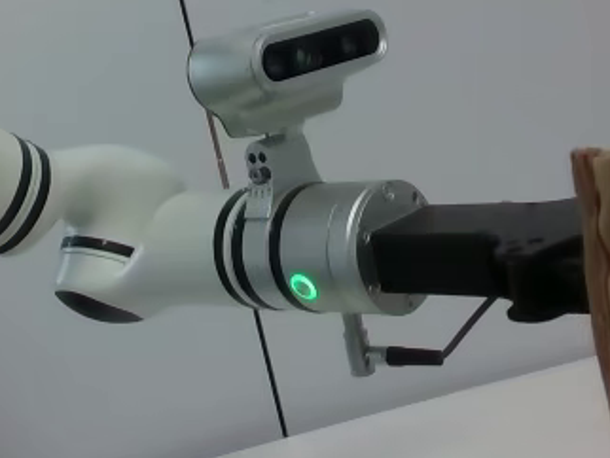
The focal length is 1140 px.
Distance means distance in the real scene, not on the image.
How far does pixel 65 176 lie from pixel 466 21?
0.422 metres

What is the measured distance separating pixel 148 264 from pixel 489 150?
0.404 meters

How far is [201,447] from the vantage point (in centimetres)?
90.1

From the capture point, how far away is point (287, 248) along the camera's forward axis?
0.532 metres

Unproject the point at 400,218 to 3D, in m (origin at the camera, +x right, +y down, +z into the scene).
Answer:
(0.043, -0.005, 0.520)

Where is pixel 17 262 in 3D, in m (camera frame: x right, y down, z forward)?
(-0.217, 0.026, 0.857)

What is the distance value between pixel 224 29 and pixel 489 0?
8.26 inches

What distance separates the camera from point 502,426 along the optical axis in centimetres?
80.7

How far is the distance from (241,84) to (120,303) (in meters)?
0.158

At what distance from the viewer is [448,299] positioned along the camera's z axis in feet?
3.042

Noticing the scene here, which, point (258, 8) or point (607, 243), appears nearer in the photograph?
point (607, 243)

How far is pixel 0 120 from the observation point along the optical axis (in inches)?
33.20

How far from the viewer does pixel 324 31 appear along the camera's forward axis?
1.716 ft

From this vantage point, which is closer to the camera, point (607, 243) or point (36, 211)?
point (607, 243)

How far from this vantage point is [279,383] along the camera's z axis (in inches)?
35.83

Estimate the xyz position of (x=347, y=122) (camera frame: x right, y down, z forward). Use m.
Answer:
(0.033, -0.083, 0.894)

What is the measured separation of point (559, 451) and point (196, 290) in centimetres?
28.6

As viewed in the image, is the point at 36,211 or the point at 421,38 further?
the point at 421,38

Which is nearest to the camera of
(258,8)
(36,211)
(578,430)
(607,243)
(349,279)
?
(607,243)

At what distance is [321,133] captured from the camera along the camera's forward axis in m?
0.892

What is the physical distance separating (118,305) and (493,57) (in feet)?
1.390

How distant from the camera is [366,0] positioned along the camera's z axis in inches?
34.81

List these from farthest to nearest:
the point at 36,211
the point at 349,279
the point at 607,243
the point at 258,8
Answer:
the point at 258,8 > the point at 36,211 > the point at 349,279 > the point at 607,243
